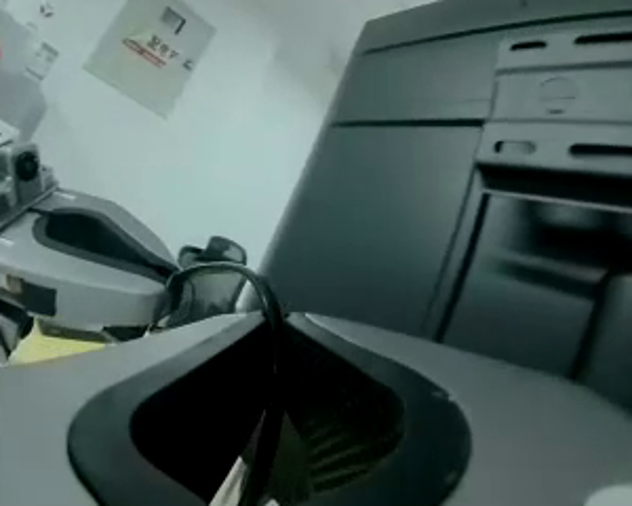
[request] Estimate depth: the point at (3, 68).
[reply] Approximately 58.3 centimeters.
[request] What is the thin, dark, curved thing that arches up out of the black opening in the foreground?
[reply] A black cable
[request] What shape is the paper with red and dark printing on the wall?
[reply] It is rectangular, and it looks tilted in this view.
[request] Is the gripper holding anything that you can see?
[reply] No gripped object can be clearly seen in this view.
